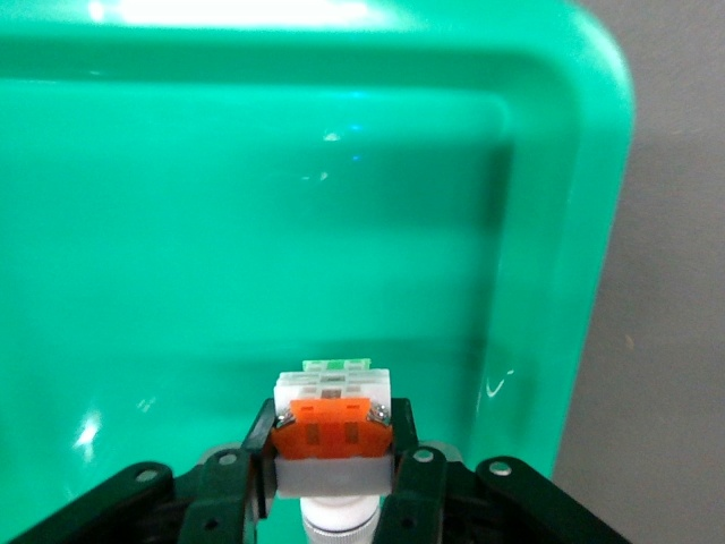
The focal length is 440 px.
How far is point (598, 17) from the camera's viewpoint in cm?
14.2

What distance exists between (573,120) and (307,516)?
0.149 m

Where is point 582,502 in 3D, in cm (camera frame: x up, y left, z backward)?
(-11.6, -11.2, -22.4)

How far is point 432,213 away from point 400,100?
42 millimetres

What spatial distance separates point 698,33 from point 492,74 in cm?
7.2

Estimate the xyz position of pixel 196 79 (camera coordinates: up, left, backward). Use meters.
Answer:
(0.066, 0.057, -0.146)

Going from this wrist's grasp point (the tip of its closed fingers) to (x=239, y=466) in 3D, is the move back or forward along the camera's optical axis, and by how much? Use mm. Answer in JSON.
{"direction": "back", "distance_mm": 49}

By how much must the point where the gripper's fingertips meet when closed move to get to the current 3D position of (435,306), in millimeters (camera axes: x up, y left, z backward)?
(50, -39, -16)

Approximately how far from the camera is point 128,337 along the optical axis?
7.35 inches

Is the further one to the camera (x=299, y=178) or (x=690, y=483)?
(x=690, y=483)

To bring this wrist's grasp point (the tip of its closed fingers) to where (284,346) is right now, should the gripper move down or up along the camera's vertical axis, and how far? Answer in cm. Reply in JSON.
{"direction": "up", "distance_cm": 3.3}

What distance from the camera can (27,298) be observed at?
18.0 centimetres

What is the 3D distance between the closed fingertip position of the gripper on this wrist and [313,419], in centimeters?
3.7

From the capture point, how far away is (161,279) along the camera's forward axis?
0.579ft

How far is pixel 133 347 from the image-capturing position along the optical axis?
0.188 meters

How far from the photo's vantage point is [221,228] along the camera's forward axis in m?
0.169

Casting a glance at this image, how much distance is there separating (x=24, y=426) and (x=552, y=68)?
0.262 metres

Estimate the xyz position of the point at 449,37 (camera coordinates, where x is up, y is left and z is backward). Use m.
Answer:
(0.067, -0.023, -0.122)

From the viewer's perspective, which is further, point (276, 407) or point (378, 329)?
point (378, 329)

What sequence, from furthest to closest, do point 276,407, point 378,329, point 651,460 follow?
point 651,460
point 378,329
point 276,407

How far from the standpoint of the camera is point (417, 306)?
18.0 centimetres

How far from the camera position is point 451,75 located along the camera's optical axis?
140 mm

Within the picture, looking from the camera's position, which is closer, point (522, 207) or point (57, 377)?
point (522, 207)

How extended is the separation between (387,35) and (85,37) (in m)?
0.088

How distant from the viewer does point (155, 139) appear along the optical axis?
15.7cm

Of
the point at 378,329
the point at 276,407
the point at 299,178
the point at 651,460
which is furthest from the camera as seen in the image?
the point at 651,460

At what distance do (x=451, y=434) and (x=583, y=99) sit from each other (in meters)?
0.150
